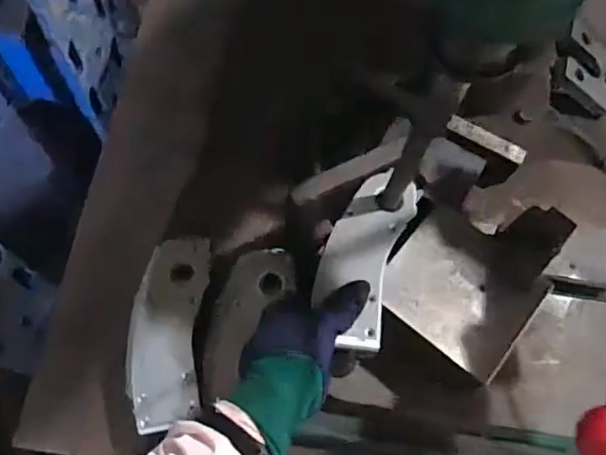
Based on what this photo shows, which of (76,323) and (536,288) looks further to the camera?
(76,323)

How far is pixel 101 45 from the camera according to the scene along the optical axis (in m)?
0.927

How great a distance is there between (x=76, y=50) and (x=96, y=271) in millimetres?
389

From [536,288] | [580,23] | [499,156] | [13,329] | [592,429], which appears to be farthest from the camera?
[13,329]

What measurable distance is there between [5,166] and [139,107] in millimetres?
370

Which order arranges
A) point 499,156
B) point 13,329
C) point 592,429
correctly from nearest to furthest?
point 592,429 < point 499,156 < point 13,329

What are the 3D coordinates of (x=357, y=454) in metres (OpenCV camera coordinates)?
(0.054, 0.225, 0.569)

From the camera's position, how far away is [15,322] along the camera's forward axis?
844 millimetres

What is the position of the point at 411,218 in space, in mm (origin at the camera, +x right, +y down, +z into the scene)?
(100, -8, 528)

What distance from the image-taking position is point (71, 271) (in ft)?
2.085

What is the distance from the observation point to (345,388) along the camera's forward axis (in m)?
0.549

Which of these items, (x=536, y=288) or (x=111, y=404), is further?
(x=111, y=404)

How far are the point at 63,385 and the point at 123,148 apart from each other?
27.2cm

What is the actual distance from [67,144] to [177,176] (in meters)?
0.460

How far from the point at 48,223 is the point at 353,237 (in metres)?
0.729

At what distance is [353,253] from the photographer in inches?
20.47

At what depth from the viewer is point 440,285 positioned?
1.683ft

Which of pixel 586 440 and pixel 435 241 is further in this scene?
pixel 435 241

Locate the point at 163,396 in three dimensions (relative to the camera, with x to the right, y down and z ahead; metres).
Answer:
(-0.131, 0.159, 0.535)

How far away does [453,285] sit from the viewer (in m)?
0.514

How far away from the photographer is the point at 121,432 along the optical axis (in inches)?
23.40

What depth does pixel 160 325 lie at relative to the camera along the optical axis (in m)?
0.556

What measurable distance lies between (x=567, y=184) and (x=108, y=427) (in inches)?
22.13
